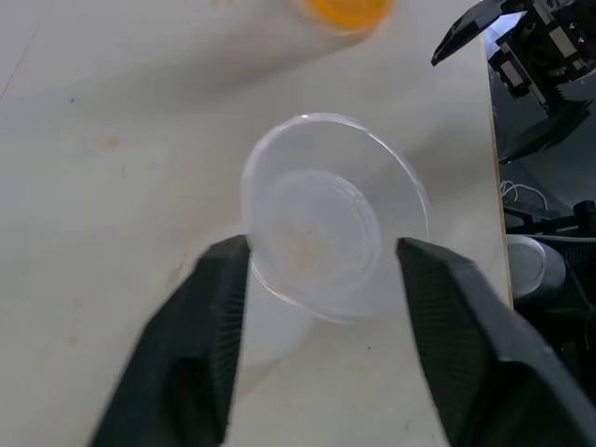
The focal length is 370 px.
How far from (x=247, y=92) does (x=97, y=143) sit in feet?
0.368

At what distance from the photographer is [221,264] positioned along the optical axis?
8.0 centimetres

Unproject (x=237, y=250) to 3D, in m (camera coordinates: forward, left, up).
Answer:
(0.087, 0.014, -0.006)

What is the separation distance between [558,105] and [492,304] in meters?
0.274

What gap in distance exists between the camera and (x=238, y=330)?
0.258ft

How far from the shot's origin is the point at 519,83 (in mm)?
278

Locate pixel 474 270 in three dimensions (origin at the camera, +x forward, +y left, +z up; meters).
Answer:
(0.075, -0.036, -0.009)

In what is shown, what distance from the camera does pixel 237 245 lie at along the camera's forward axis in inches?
3.57

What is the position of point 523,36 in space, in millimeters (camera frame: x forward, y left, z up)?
(262, -163, 138)

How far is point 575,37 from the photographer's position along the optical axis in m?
0.240

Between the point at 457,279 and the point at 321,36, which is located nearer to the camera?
the point at 457,279

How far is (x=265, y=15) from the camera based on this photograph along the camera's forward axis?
12.49 inches

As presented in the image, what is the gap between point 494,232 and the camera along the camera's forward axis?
11.91 inches

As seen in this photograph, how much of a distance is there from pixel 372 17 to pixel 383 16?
14mm

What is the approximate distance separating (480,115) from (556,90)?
8.1cm

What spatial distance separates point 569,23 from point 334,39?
17.4 cm

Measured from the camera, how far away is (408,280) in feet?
0.324

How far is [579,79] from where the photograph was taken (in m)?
0.259

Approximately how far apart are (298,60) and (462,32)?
0.129 metres
